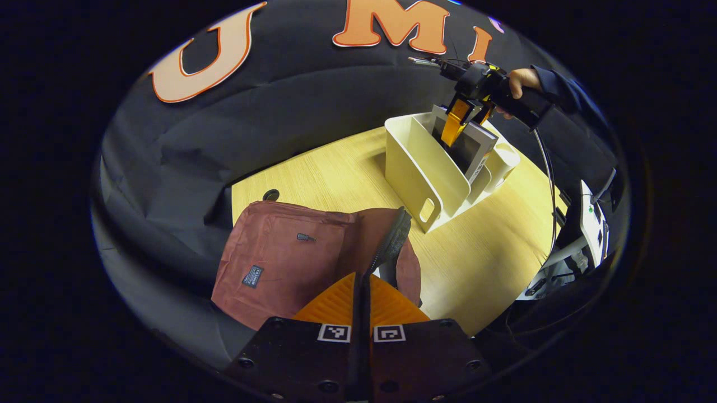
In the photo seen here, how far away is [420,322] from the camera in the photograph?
6.6 cm

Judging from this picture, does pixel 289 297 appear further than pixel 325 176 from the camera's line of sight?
No

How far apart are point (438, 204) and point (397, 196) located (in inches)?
6.85

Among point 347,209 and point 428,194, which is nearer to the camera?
point 428,194

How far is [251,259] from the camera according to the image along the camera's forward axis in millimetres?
303

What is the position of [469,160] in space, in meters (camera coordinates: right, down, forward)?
(0.239, -0.108, 0.315)

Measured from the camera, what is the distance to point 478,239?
379 millimetres

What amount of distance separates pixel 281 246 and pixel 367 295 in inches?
10.97

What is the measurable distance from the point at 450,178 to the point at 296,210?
1.148ft

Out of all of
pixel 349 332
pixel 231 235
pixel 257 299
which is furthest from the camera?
pixel 231 235

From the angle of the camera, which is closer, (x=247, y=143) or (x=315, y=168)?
(x=247, y=143)

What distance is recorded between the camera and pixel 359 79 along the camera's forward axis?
37.0 cm

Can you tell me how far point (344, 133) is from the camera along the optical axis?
0.581m

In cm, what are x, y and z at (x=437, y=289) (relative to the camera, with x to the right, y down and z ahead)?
(18.0, 21.3, 32.9)

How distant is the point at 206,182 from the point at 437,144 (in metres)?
0.688

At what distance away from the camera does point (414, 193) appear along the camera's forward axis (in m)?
0.384

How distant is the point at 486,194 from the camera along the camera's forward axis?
447 mm

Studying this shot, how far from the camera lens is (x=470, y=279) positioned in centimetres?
32.8

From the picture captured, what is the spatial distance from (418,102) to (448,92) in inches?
6.39

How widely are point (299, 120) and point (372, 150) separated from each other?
0.268 metres

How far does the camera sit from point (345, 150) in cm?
59.0

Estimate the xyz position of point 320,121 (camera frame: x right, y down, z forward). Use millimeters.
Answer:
(-106, -285, 477)

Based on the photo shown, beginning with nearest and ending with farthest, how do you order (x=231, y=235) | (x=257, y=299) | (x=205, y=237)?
(x=257, y=299) < (x=231, y=235) < (x=205, y=237)
